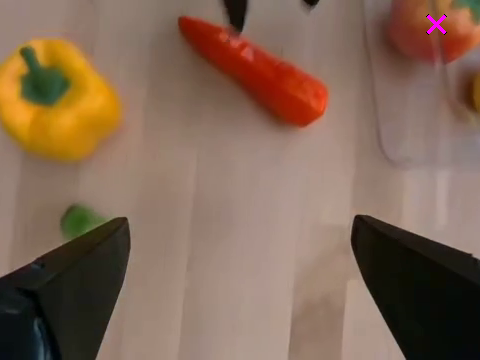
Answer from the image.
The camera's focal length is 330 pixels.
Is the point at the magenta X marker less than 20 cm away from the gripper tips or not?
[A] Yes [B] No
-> B
